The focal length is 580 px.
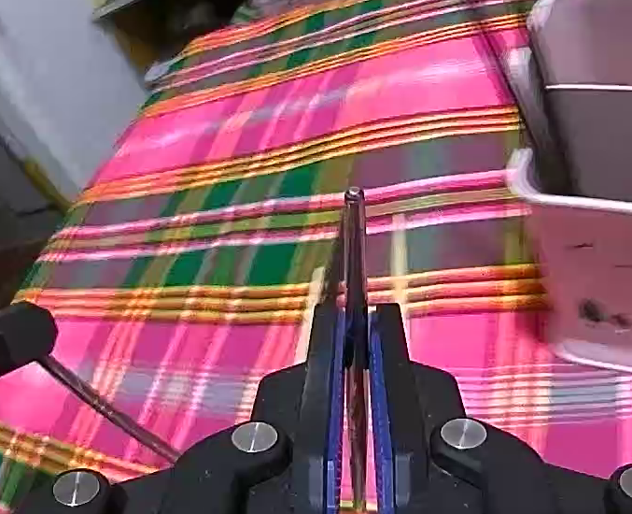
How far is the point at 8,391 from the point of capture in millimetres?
422

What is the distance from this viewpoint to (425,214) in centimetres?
35.5

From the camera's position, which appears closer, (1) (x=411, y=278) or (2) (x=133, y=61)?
(1) (x=411, y=278)

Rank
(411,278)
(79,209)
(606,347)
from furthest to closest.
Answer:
(79,209), (411,278), (606,347)

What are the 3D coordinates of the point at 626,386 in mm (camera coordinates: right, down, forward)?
(139, 63, 230)

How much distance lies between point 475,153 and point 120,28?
1.405 metres

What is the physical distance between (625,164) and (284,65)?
461 mm

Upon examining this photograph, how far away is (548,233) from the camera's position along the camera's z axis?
19.7 centimetres

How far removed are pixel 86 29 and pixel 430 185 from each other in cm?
135.2

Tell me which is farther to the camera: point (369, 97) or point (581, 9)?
point (369, 97)

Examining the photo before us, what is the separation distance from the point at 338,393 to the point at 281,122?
43.3 cm

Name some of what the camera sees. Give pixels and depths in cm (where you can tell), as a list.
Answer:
- plaid tablecloth (205,206): 47.0 cm
- thin dark utensil (355,248)

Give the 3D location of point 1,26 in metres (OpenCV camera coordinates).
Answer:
(-0.778, -0.528, 1.167)

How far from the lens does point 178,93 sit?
0.663 meters

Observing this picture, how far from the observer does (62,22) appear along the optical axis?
1314 mm

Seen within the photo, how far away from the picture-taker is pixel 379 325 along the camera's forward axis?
0.115m

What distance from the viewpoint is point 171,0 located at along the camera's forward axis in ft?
5.015

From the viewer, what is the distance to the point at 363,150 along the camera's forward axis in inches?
16.49
